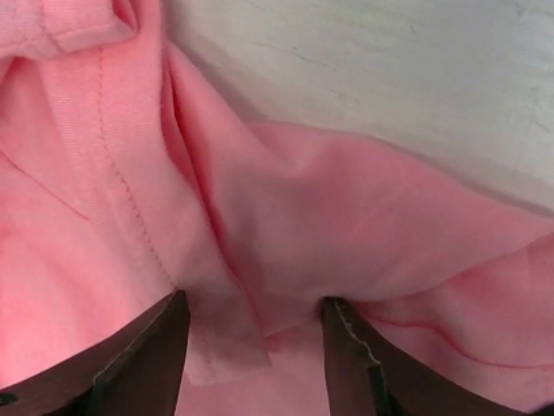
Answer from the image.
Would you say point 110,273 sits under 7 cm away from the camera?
No.
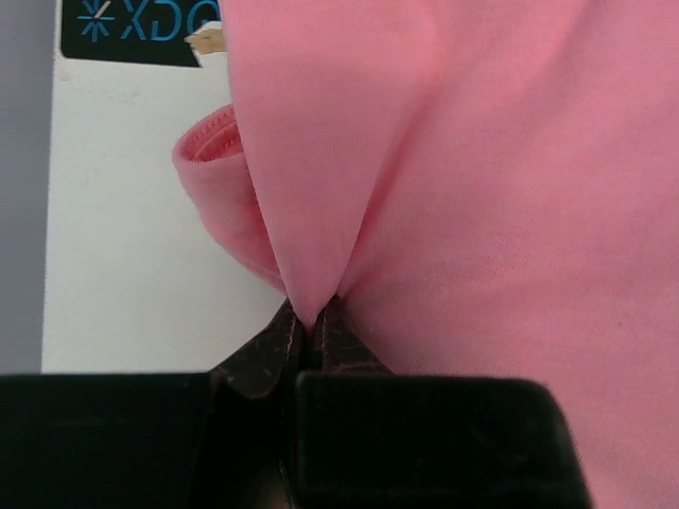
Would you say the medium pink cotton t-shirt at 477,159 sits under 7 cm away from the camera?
No.
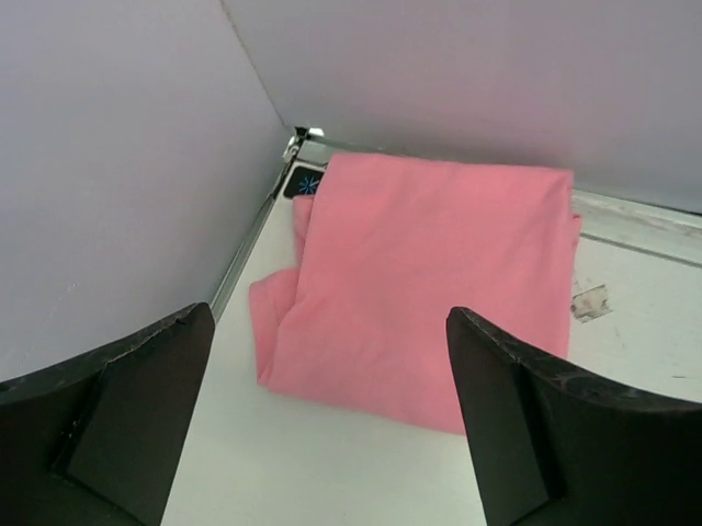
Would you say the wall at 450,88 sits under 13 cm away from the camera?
No.
